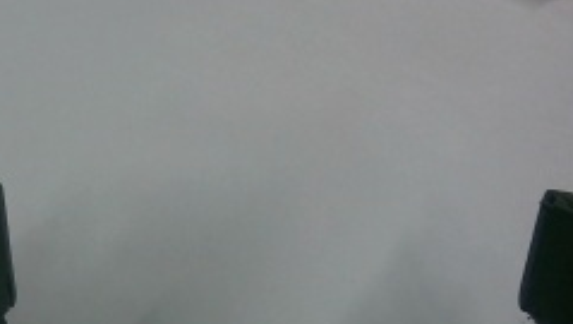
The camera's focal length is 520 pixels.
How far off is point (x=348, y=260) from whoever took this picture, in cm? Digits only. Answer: 13.7
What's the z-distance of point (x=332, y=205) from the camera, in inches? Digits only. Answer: 5.8
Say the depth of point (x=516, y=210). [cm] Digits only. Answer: 15.5
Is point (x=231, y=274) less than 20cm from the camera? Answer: yes
